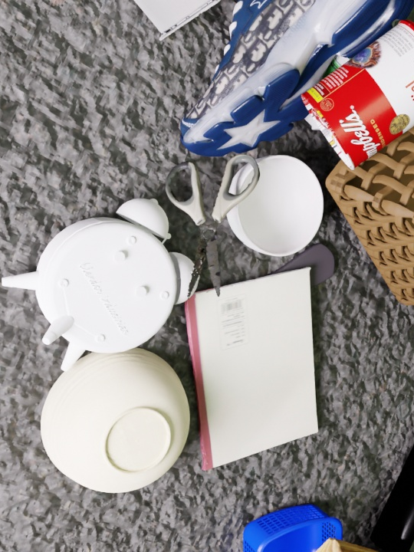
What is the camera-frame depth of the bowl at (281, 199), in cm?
74.7
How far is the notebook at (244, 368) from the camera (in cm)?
78.9
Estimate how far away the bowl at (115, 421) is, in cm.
69.8
